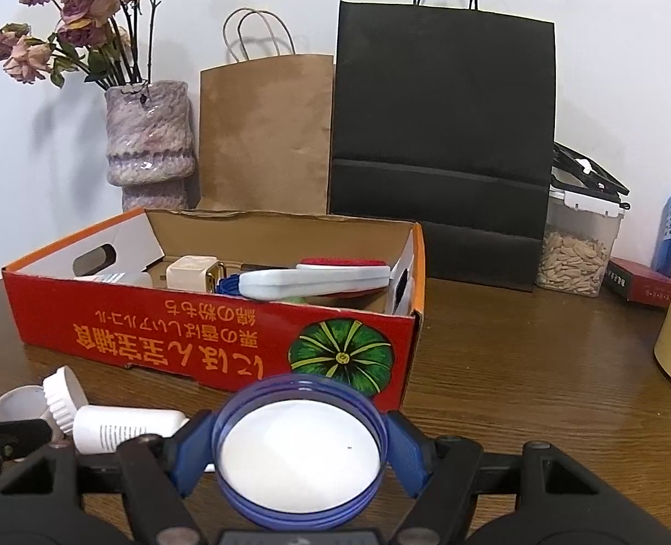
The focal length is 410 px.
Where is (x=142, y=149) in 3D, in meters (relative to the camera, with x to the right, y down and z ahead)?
(-0.254, -0.173, 0.491)

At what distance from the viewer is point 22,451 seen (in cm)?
13.2

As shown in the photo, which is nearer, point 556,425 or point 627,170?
point 556,425

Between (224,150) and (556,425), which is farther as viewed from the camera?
(224,150)

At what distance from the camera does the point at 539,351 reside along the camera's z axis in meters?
0.320

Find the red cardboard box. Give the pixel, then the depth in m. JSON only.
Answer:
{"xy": [212, 342], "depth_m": 0.234}

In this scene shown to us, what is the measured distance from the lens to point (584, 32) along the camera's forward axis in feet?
1.396

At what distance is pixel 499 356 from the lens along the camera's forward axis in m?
0.308

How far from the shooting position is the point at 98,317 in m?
0.245

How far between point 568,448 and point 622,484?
4.6cm

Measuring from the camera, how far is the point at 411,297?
0.240m

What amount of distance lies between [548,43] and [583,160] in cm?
15.3

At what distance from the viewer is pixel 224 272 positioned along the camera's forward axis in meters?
0.396

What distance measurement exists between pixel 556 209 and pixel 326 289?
1.048 ft

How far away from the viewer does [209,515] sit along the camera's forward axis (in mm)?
157

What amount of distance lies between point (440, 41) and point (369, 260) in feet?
0.867

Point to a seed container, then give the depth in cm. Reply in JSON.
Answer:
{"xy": [574, 254], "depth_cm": 43.6}

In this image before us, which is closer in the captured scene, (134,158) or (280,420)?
(280,420)

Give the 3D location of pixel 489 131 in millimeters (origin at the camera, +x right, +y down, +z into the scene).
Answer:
(170, -158, 410)

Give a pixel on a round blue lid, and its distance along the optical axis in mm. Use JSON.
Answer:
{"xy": [298, 452], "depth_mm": 131}
